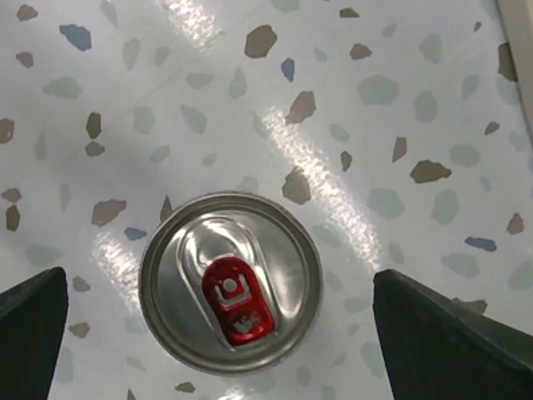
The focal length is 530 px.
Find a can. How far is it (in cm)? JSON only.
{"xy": [232, 276], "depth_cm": 14.8}
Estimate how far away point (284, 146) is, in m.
0.277
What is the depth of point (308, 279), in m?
0.147
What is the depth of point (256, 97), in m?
0.277
